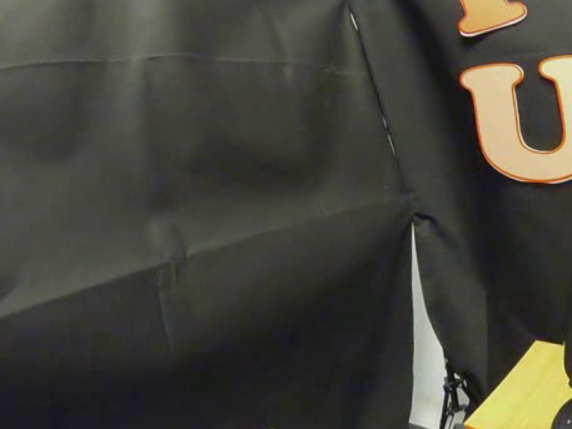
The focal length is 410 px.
Between point (283,54) and point (48,320), the one lying at greater depth is point (283,54).
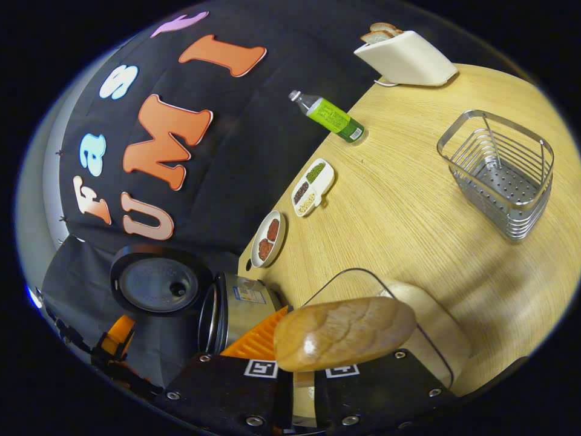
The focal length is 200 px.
Between the wooden table @ (407,206) and the small plate @ (268,239), the one lying at greater depth is the small plate.
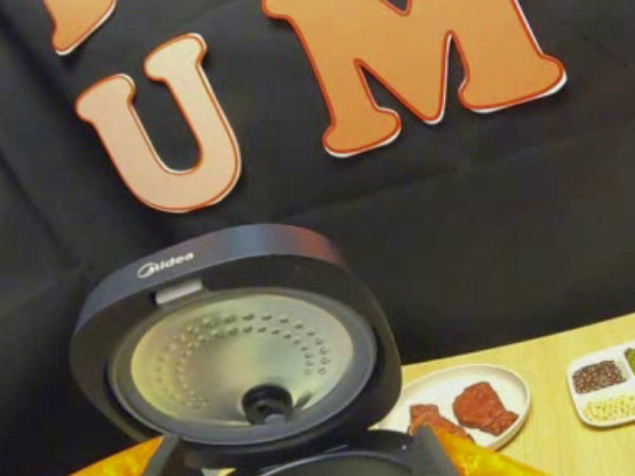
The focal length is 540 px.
Between point (139,15) and point (627,430), the one lying at greater depth is point (139,15).
